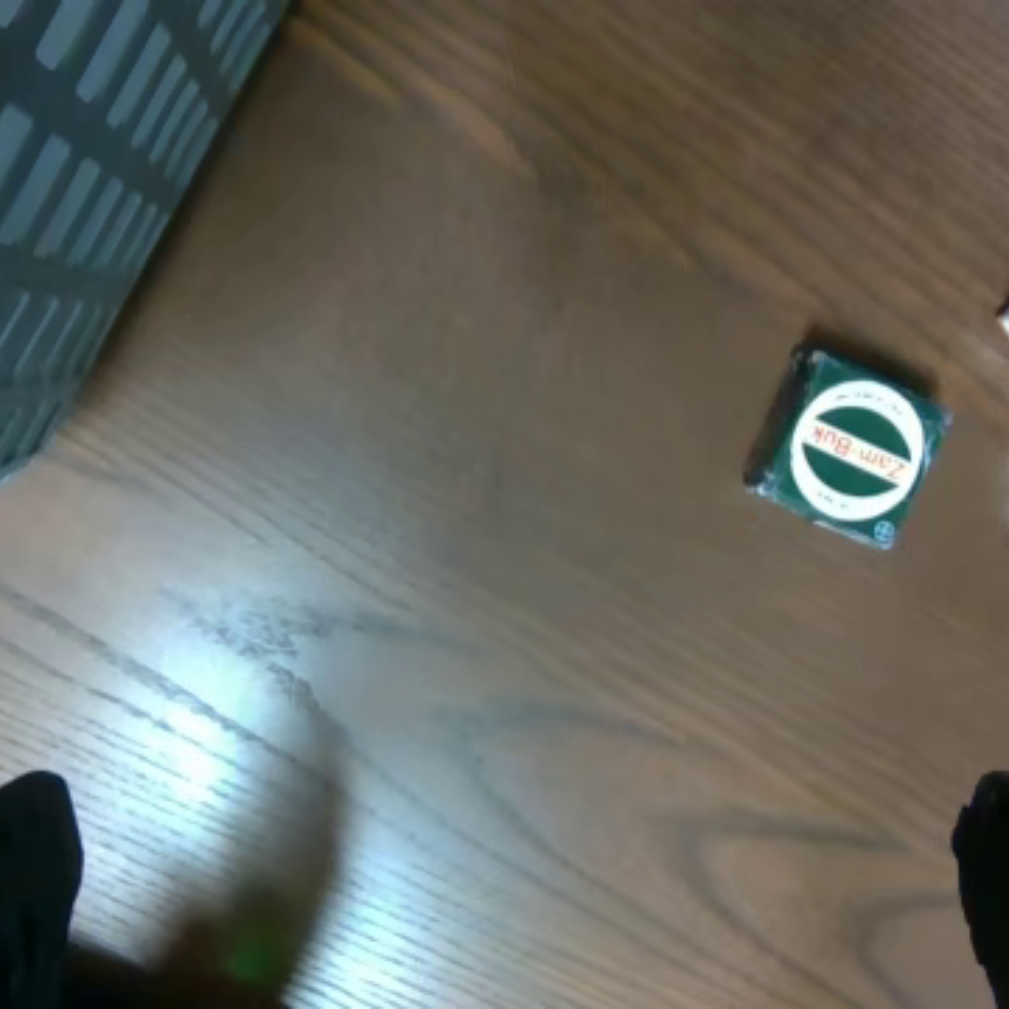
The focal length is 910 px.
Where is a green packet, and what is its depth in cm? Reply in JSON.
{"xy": [850, 447], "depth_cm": 36.2}
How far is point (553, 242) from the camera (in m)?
0.37
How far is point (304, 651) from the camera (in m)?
0.38
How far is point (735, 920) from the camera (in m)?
0.41
